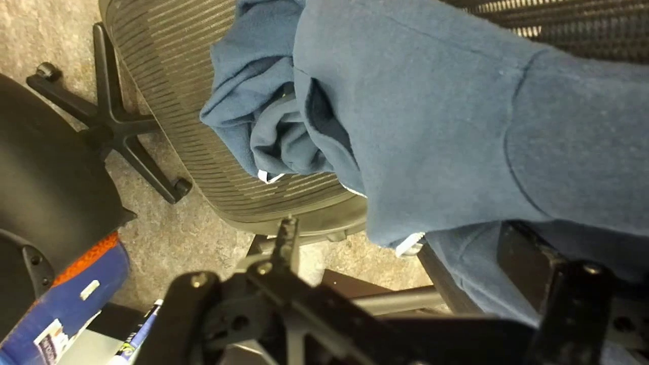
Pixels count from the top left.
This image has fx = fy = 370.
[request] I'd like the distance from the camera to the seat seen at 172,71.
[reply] From where the picture was taken, the seat seen at 172,71 is about 66.2 cm away.
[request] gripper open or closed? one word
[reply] Open
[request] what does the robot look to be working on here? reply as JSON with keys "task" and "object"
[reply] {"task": "handling clothing on a chair", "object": "blue garment"}
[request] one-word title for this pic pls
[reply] Laundry
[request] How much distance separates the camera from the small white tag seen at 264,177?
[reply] The camera's distance to the small white tag seen at 264,177 comes out to 66.1 cm.
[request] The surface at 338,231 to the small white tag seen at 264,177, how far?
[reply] The distance from the surface at 338,231 to the small white tag seen at 264,177 is 16.3 cm.
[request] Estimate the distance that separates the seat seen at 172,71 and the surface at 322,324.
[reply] The straight-line distance between the seat seen at 172,71 and the surface at 322,324 is 67.9 cm.
